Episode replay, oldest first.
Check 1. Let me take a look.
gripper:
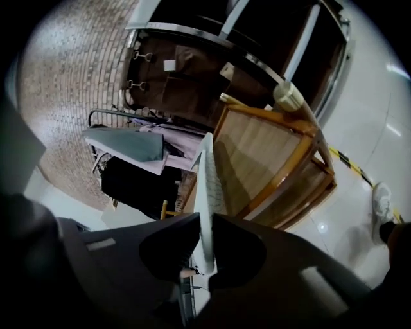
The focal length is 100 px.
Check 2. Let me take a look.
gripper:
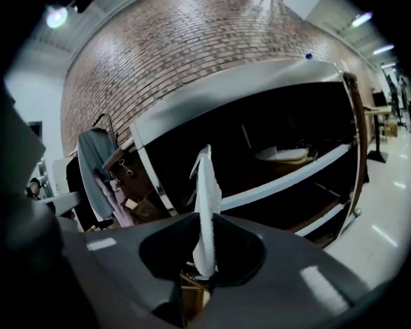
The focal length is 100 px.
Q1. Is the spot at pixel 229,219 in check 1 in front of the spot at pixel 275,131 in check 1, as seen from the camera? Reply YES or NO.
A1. YES.

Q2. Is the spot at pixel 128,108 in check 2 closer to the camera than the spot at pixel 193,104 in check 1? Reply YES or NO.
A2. NO.

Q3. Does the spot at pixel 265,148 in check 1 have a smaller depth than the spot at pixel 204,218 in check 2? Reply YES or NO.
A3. NO.

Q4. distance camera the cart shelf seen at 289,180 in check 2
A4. 21.7 cm.

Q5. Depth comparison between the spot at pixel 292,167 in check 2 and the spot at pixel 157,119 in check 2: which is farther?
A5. The spot at pixel 292,167 in check 2.

